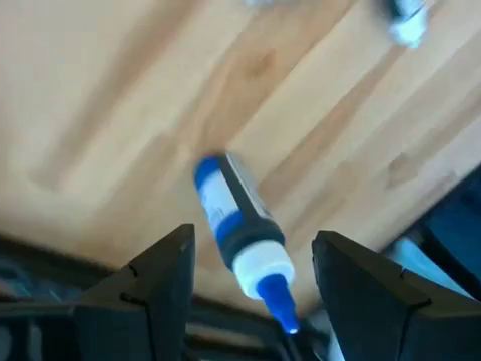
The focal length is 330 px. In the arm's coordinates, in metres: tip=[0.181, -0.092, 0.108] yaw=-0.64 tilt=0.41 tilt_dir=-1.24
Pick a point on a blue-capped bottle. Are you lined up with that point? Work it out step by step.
Blue-capped bottle: at (241, 236)
Where the gripper would land: (175, 110)
Error right in the picture ≈ 0.013 m
Error up in the picture ≈ -0.043 m
Picture right, in the arm's axes = (cos(yaw), sin(yaw)) = (cos(-0.64), sin(-0.64)) = (0.802, -0.597)
Picture up, in the arm's axes = (-sin(yaw), cos(yaw)) = (0.597, 0.802)
Move = error right × picture right + error up × picture up = 0.013 × (0.802, -0.597) + (-0.043) × (0.597, 0.802) = (-0.015, -0.042) m
New position = tip + move = (0.181, -0.092) + (-0.015, -0.042) = (0.166, -0.134) m
Length of the move = √((-0.015)² + (-0.042)²) = 0.045 m
Lined up (within 0.02 m)? 0.045 ≥ 0.02, so no
